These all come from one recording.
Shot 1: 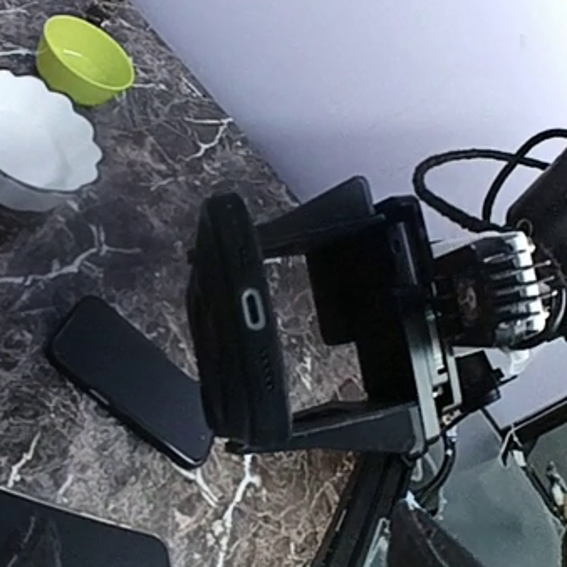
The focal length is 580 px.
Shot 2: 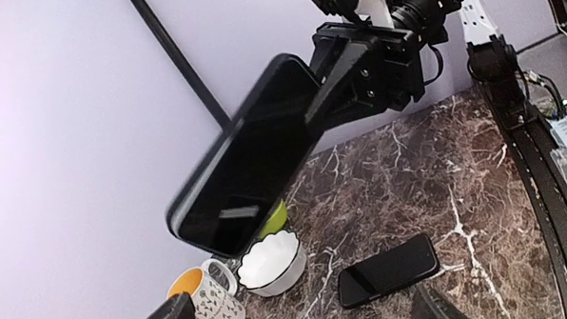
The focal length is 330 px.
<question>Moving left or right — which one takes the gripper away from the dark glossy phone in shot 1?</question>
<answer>right</answer>
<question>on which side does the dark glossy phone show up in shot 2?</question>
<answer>right</answer>
